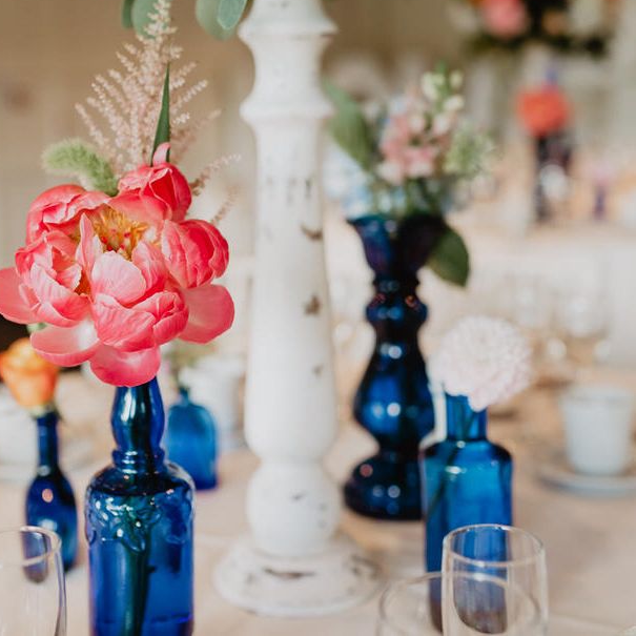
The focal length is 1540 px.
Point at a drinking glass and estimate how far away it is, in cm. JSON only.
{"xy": [499, 565], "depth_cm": 90.9}
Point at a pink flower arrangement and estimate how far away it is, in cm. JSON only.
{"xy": [118, 274], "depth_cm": 92.3}
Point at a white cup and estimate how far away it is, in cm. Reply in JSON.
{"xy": [598, 428], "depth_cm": 132.9}
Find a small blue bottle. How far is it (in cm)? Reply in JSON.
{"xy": [140, 528], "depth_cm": 99.9}
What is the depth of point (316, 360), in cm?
113.7
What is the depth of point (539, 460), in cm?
137.2
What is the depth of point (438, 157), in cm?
130.0
